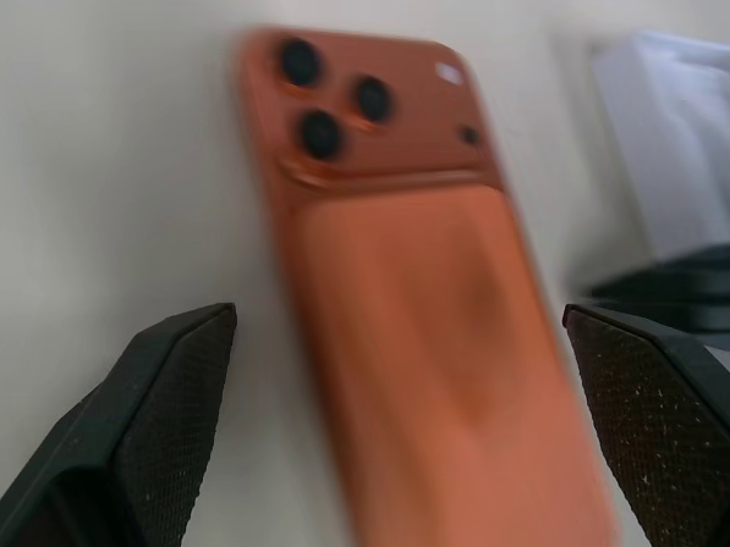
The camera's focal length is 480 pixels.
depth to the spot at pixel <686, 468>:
6.4 cm.
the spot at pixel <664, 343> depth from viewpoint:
7.2 cm.
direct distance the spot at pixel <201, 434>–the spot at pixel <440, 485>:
4.9 cm.
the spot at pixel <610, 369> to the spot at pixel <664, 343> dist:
1.5 cm.
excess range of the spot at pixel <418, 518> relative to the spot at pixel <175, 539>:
2.6 cm.
